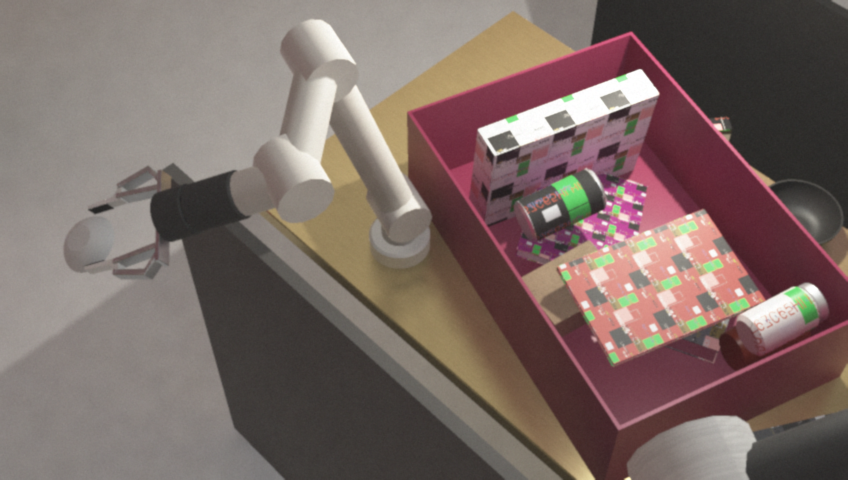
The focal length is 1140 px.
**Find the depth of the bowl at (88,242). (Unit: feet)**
Roughly 4.7 ft.

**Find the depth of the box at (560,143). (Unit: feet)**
Roughly 5.6 ft.

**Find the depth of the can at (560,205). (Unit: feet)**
Roughly 5.4 ft.

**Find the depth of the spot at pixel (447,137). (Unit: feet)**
Roughly 5.9 ft.

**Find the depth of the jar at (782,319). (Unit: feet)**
Roughly 5.0 ft.

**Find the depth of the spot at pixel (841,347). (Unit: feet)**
Roughly 5.1 ft.

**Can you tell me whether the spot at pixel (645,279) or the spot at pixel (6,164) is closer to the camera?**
The spot at pixel (645,279).

